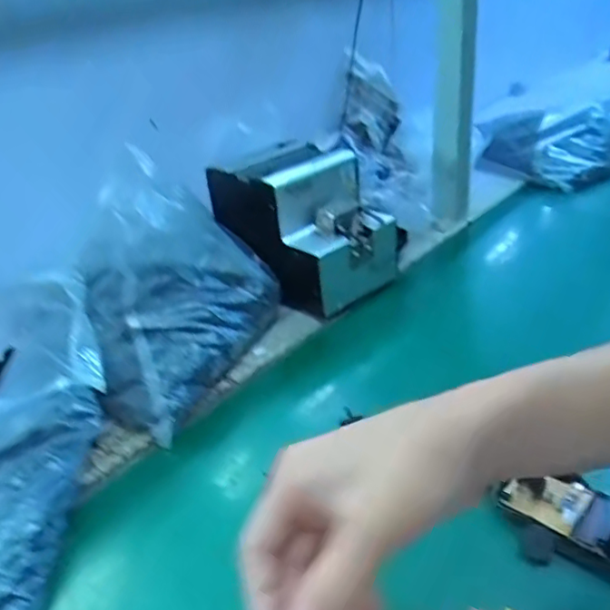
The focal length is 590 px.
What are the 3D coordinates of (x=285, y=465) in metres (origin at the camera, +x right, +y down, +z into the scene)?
(-0.009, 0.073, 0.270)

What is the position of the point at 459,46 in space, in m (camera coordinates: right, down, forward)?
(0.185, -0.310, 0.706)

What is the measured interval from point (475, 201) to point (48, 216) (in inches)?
32.57

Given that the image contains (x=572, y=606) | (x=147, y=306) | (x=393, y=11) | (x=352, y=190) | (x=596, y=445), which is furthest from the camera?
(x=393, y=11)

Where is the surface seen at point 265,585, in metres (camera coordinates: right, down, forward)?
(-0.018, 0.126, 0.265)

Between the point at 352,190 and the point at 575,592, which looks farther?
the point at 352,190

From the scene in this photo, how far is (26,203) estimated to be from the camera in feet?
3.846

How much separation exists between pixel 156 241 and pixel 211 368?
0.128 meters

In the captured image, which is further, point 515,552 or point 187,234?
point 187,234

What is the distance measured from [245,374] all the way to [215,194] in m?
0.243

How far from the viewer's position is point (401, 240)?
2.488 ft

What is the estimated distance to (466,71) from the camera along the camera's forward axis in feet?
2.381

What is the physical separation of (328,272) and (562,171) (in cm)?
52.1

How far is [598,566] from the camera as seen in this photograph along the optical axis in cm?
36.3

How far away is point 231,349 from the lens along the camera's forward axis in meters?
0.561

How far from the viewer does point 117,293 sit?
554 mm

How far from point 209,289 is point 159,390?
117mm

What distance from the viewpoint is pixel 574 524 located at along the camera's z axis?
384mm

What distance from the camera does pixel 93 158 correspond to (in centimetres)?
114.6

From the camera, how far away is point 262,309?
1.970 feet

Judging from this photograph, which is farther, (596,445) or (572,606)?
(572,606)

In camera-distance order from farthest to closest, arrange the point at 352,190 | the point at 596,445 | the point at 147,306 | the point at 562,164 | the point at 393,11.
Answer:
the point at 393,11 > the point at 562,164 > the point at 352,190 > the point at 147,306 > the point at 596,445

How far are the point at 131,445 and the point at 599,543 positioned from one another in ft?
1.168
